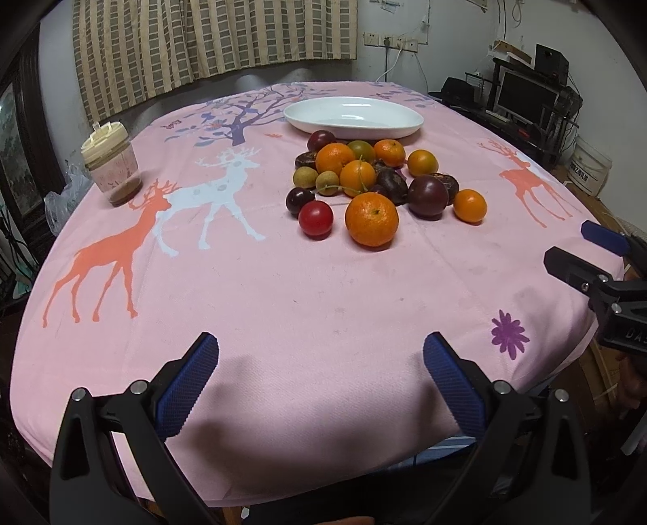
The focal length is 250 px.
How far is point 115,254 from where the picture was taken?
21.0cm

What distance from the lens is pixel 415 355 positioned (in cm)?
13.5

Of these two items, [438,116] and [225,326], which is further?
[438,116]

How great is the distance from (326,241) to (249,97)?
68.3 cm

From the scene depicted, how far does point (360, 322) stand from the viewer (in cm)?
15.5

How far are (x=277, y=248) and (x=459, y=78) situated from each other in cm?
174.5

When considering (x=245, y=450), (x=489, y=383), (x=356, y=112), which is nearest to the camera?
(x=489, y=383)

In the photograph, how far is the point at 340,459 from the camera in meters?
0.100

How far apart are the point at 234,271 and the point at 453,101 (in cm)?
144.0

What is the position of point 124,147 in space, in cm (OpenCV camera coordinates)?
(-28.2, -17.1, 24.5)

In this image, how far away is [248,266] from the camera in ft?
0.630

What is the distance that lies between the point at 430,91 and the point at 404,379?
166.1 cm

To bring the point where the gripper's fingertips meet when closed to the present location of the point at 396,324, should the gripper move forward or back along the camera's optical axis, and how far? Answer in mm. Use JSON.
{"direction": "forward", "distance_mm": 21}

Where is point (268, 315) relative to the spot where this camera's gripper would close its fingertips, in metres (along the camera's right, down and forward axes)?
(-0.034, -0.002, 0.031)

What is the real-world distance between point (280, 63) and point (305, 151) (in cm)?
104.5

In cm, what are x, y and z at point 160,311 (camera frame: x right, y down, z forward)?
(-12.5, 3.6, 16.3)

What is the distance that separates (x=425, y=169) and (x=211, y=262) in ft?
0.833

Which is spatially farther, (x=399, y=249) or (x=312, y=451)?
(x=399, y=249)

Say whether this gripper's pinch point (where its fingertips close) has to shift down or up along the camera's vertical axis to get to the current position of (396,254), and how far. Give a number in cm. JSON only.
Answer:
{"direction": "up", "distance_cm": 4.4}

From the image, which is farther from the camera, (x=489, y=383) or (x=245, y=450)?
(x=245, y=450)

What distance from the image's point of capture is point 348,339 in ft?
0.483

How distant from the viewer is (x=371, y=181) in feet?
0.763

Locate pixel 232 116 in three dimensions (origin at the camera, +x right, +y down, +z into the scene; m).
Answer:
(-0.210, -0.359, 0.493)

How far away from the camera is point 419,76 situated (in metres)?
1.074

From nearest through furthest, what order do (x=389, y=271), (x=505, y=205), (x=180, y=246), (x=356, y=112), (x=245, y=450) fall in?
(x=245, y=450), (x=389, y=271), (x=180, y=246), (x=505, y=205), (x=356, y=112)

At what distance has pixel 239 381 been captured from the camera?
0.429 ft

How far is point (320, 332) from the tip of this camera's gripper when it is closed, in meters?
0.022
